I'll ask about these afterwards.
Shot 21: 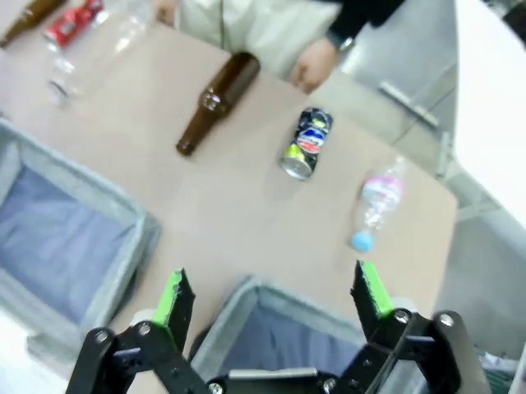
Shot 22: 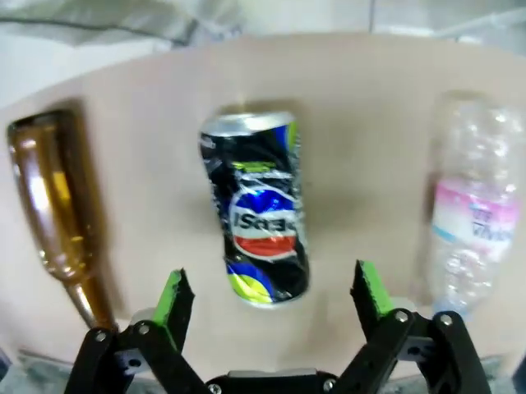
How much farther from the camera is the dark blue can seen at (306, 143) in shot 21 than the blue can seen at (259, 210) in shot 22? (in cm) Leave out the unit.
26.4

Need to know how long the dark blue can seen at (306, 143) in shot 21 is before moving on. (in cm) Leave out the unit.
11.2

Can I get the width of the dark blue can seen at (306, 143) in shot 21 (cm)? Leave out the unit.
4.4

